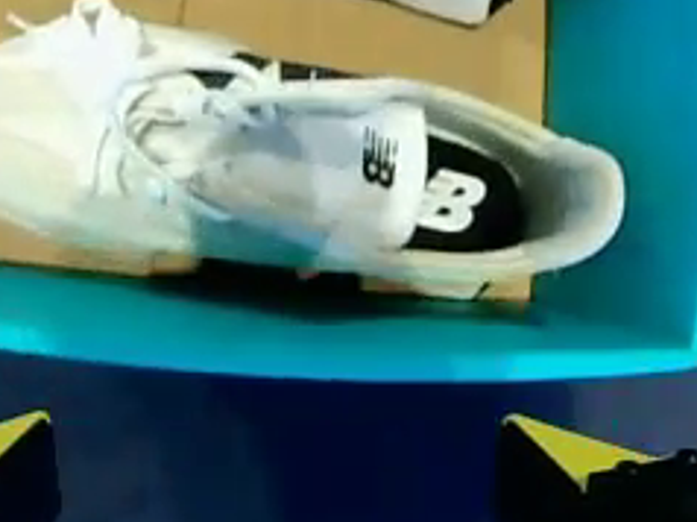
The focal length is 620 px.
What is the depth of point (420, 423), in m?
0.326
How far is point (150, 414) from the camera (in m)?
0.305
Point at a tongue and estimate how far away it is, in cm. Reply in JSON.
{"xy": [338, 177], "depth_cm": 21.2}
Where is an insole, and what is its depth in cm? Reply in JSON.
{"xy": [475, 200], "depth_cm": 27.8}
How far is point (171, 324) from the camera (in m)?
0.195
